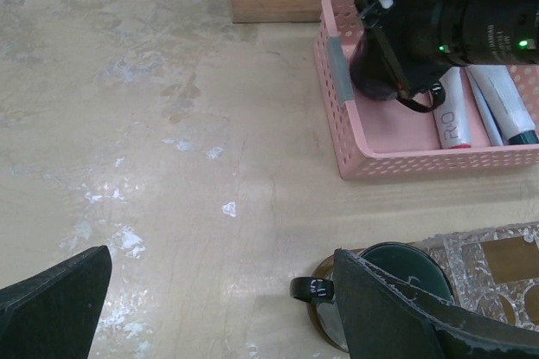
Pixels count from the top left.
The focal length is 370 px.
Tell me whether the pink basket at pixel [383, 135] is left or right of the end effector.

For the pink basket, it's right.

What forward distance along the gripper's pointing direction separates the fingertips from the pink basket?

Close to 11.1 inches.

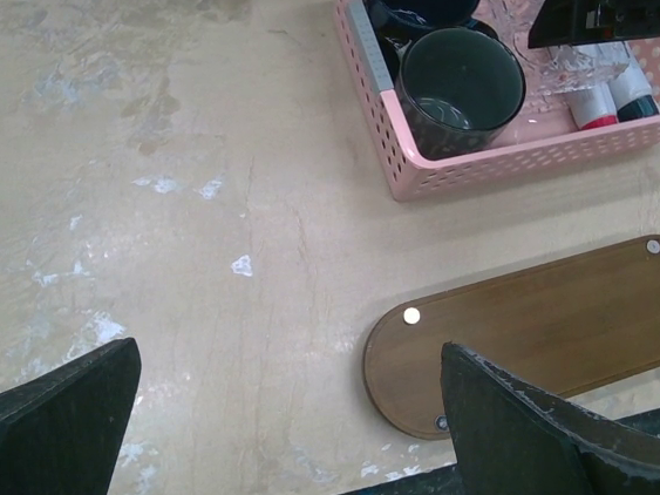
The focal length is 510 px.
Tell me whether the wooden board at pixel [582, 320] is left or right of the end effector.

For the wooden board at pixel [582, 320], it's right.

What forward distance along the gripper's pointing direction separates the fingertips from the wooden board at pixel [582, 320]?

Close to 5.8 inches.

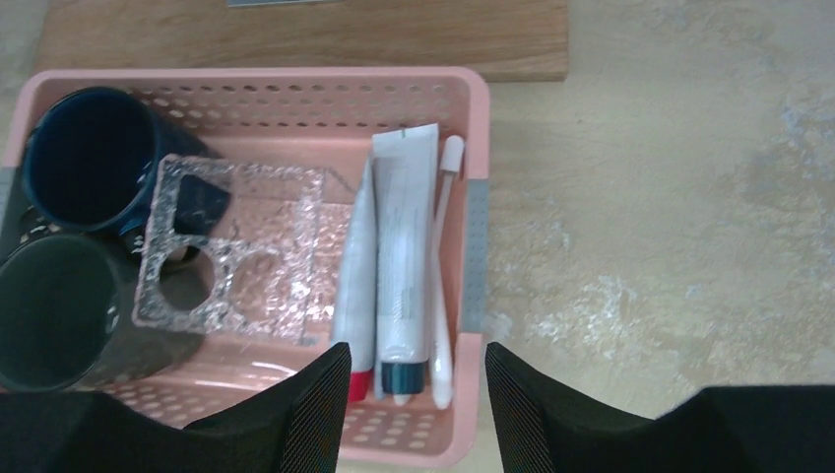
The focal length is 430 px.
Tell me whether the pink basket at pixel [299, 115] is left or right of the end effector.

For the pink basket, it's left.

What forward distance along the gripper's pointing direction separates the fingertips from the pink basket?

Close to 7.7 inches.

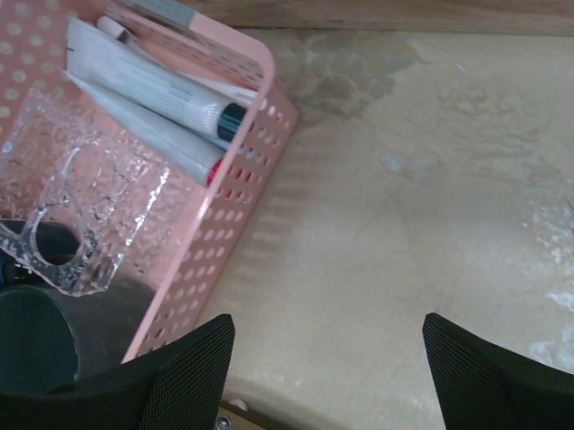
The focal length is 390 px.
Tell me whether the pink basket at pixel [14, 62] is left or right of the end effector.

For the pink basket, it's left.

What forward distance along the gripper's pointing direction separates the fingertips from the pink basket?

Close to 8.2 inches.

